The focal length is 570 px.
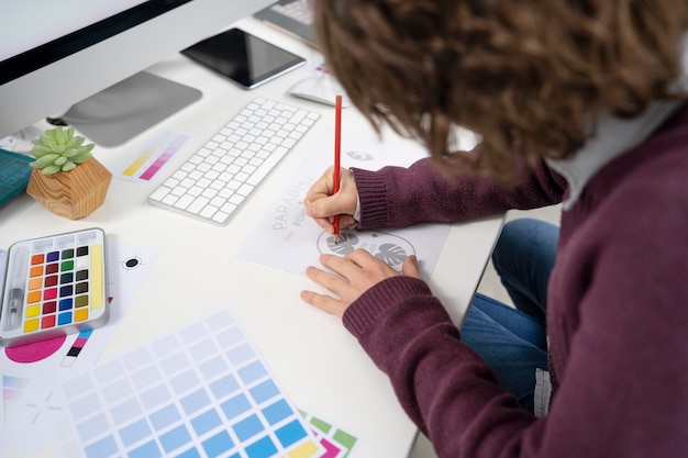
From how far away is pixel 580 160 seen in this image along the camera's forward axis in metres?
0.44

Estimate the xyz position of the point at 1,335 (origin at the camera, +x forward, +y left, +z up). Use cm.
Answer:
(56, 34, -10)

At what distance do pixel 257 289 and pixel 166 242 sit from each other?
0.14 meters

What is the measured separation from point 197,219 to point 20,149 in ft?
1.06

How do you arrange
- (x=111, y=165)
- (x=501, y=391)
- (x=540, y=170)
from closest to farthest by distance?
1. (x=501, y=391)
2. (x=540, y=170)
3. (x=111, y=165)

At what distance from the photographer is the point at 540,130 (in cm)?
39

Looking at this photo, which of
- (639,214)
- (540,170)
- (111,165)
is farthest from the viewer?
(111,165)

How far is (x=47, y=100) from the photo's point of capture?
70 centimetres

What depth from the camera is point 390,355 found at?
20.9 inches

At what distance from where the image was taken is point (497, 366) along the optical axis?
713 mm

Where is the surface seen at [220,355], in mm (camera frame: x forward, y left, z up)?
(560, 121, -124)

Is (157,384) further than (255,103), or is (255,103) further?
(255,103)

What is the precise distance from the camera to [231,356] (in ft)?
1.83

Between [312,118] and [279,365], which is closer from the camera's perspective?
[279,365]

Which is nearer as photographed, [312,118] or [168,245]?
[168,245]

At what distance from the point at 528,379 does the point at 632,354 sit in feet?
1.09

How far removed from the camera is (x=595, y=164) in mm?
434

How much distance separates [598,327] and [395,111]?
21 centimetres

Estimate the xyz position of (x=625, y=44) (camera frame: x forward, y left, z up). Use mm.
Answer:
(342, -168, 110)

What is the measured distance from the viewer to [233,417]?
1.67 ft

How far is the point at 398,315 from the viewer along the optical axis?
0.55 meters

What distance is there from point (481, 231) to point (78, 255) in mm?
469

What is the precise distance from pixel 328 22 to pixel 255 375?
0.32 metres
